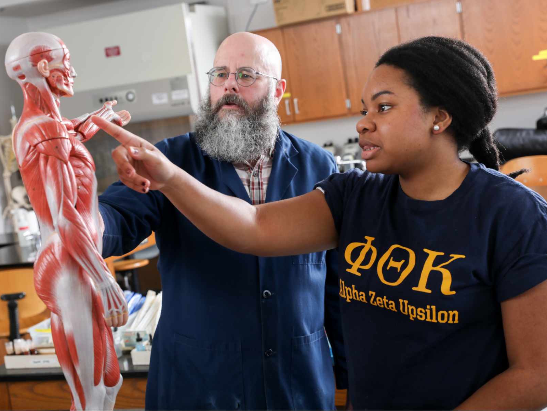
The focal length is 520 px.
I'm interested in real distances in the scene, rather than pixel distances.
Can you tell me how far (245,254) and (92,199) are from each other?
0.51 metres

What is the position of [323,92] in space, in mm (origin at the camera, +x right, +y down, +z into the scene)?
(446, -1009, 4706)

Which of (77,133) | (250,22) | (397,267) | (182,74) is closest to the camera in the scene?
(77,133)

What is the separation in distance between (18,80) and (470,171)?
0.80m

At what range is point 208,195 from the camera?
922 millimetres

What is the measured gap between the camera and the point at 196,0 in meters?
4.95

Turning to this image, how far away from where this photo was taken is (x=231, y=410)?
124 cm

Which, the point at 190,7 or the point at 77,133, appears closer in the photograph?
the point at 77,133

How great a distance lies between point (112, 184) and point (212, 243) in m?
0.27

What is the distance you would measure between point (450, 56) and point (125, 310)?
0.74 m

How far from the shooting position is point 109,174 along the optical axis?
476cm

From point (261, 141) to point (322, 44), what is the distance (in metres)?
3.51

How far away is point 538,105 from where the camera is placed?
14.9 ft

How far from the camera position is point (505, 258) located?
894 millimetres

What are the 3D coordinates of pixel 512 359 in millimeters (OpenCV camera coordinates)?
(409, 264, 904)

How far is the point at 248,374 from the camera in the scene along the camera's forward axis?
123cm

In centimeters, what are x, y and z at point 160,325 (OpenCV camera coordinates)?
(-28, 30, 129)

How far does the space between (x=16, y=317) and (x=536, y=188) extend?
3049mm

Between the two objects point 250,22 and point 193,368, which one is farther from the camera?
point 250,22

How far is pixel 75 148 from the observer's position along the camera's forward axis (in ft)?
2.53

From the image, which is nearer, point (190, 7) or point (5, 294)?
point (5, 294)

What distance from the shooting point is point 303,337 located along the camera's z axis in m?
1.27

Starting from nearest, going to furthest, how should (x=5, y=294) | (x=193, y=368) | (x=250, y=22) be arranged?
(x=193, y=368) < (x=5, y=294) < (x=250, y=22)
